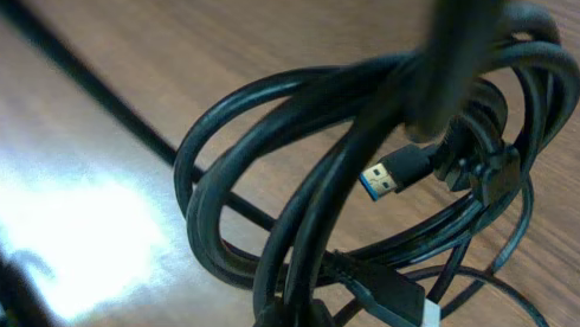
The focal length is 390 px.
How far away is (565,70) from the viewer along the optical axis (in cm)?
10.5

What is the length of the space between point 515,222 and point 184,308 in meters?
0.272

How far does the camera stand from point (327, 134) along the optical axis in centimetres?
33.7

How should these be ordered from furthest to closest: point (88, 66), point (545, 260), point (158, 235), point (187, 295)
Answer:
point (88, 66) → point (158, 235) → point (187, 295) → point (545, 260)

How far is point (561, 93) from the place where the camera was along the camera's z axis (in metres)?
0.113

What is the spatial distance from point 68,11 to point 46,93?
123 mm

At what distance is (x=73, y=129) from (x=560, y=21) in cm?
49.0

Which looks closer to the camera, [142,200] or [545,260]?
[545,260]

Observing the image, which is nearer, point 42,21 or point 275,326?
point 275,326

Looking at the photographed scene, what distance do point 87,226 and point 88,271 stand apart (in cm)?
4.6

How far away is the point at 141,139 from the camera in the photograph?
1.294ft

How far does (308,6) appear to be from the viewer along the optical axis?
1.278 feet

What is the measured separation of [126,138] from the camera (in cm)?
41.4

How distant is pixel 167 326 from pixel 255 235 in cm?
11.0

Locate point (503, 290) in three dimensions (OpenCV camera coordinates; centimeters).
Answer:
(14.6, 8.7, 25.4)

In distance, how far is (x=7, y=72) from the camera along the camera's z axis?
1.711 ft

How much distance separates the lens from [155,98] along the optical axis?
41.8 cm

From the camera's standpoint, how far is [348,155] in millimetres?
76

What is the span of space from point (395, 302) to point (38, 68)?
550mm

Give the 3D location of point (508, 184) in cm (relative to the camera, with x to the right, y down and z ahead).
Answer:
(7.2, 0.7, 12.5)

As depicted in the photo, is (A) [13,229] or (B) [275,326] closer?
(B) [275,326]

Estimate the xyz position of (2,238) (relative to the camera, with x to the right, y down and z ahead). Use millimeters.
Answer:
(-319, 84, 428)

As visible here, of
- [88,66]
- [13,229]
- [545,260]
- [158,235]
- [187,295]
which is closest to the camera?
[545,260]
